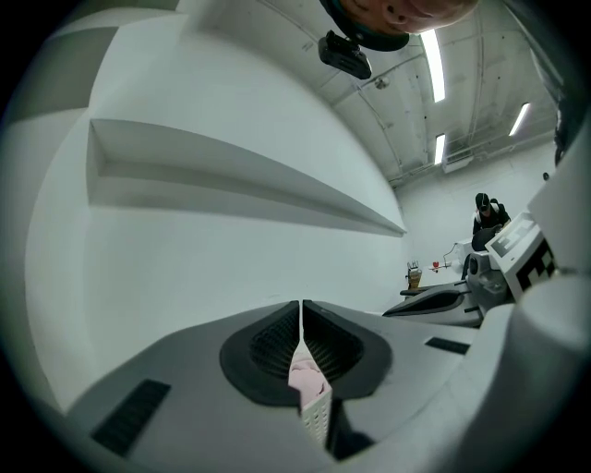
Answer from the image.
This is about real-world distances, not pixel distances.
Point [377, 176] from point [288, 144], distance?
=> 1943mm
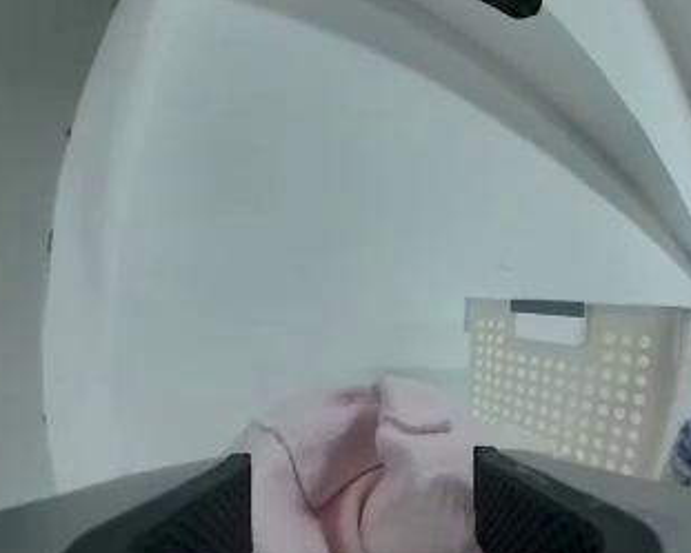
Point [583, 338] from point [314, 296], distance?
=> 282mm
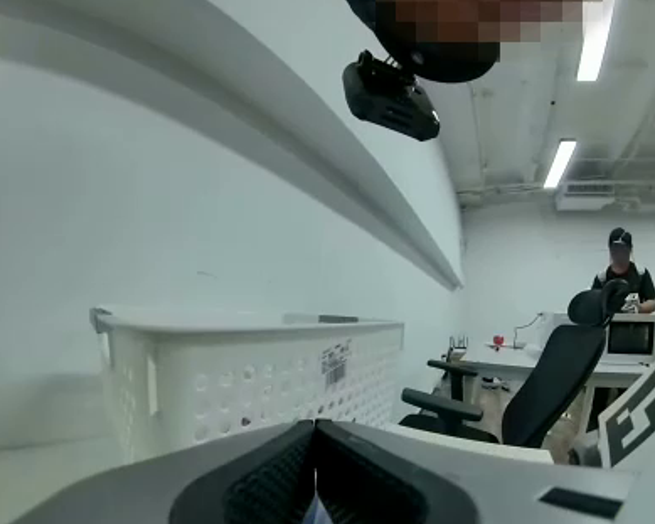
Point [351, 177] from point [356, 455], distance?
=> 947mm
